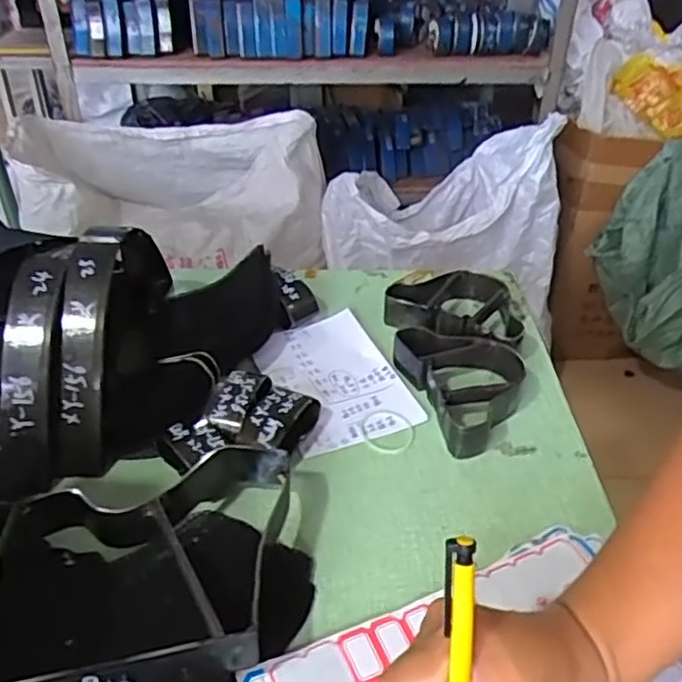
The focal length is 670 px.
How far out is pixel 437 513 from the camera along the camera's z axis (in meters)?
0.438

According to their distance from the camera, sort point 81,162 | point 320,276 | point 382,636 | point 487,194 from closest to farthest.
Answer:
1. point 382,636
2. point 320,276
3. point 81,162
4. point 487,194

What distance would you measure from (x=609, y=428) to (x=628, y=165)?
24.05 inches

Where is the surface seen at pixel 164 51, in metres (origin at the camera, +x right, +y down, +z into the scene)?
(-0.338, -0.555, 1.275)

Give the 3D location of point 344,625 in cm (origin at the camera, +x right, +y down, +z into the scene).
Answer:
(0.2, 16.1, 37.6)

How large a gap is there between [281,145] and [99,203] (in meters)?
0.363

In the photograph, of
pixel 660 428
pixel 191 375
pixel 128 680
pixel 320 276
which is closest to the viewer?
pixel 128 680

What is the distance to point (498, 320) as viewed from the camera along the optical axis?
0.619 m

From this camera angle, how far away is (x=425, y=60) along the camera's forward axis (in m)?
1.430

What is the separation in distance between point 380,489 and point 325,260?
1.024 m

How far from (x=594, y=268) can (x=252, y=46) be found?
2.993ft

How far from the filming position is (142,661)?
30.7 cm

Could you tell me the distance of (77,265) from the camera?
1.537 ft

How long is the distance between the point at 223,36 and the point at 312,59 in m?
0.182

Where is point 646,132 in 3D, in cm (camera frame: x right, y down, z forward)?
(65.9, -45.0, 143.5)

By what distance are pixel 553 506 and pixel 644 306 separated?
109.3cm

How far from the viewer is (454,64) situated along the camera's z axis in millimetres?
1433

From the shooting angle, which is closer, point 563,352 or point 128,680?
point 128,680

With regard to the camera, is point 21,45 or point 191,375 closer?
point 191,375

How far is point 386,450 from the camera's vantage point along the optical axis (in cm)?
48.9

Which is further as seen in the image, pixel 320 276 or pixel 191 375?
pixel 320 276

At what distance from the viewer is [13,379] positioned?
515 mm

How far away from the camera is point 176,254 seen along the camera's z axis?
4.046 feet
